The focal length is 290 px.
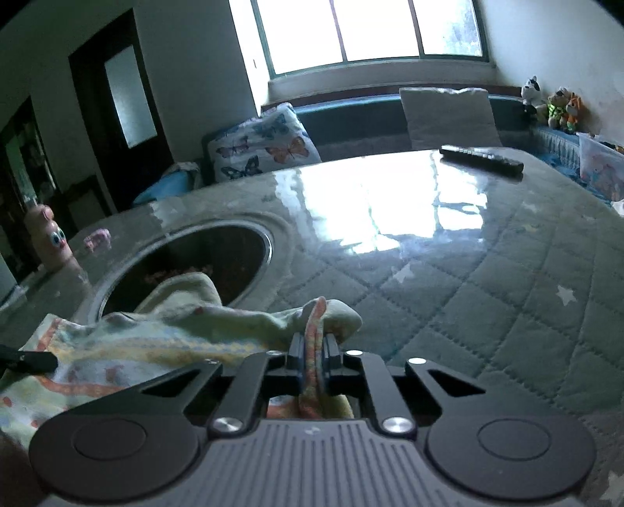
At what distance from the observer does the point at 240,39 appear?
1.52 metres

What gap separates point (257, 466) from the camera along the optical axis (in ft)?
0.14

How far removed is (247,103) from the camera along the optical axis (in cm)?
178.3

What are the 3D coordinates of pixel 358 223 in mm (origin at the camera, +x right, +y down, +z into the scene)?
(54, -54, 322)

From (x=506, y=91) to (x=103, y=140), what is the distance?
360.3cm

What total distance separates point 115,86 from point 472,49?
3.47 meters

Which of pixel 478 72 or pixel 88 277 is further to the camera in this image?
pixel 478 72

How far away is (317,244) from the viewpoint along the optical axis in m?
0.30

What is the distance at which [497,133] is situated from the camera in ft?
4.54

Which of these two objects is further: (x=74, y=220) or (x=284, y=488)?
(x=74, y=220)

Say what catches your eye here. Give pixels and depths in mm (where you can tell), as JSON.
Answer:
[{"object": "black remote control", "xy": [481, 160], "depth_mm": 412}, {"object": "plain grey cushion", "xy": [448, 116], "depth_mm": 1440}, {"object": "table", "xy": [487, 312], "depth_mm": 177}, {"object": "butterfly pillow", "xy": [265, 150], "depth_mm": 1571}, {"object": "big window", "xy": [371, 29]}]

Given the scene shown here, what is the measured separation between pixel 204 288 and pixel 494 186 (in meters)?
0.40

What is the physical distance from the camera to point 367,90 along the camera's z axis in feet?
6.21

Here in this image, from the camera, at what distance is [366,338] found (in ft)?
0.61

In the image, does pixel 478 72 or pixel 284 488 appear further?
pixel 478 72

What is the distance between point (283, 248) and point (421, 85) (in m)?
2.38

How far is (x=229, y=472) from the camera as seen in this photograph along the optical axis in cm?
4.1

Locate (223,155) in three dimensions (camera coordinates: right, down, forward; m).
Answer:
(-0.536, -0.707, 1.613)
